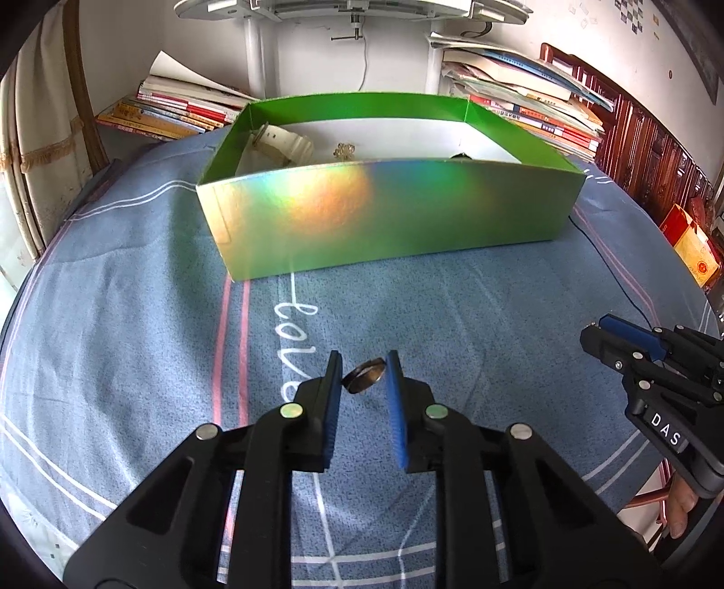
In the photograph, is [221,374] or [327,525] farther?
[221,374]

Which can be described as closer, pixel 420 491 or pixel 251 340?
pixel 420 491

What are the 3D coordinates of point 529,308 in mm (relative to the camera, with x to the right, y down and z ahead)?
(113, 14, 163)

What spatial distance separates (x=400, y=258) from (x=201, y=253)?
14.9cm

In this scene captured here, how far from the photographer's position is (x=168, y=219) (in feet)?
0.691

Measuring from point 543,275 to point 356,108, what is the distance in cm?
25.7

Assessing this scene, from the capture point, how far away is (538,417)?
116mm

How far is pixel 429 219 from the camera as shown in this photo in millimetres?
163

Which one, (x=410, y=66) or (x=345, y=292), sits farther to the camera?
(x=410, y=66)

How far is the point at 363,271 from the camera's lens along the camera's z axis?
179mm

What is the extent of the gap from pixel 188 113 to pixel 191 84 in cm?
5.3

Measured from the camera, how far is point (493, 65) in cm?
27.1

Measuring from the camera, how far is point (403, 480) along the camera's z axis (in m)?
0.101

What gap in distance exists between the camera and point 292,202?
0.134 m

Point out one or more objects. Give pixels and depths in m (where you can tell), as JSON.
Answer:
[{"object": "plain dark band ring", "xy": [364, 375]}, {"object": "blue cloth", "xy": [136, 317], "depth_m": 0.148}, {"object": "long open green box", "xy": [385, 217], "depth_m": 0.155}, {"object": "small gold ornament", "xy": [344, 151], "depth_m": 0.267}]

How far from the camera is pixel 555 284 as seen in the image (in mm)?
178

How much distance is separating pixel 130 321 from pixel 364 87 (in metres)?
0.594

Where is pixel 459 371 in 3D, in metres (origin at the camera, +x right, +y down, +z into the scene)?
(0.052, 0.044, 0.137)
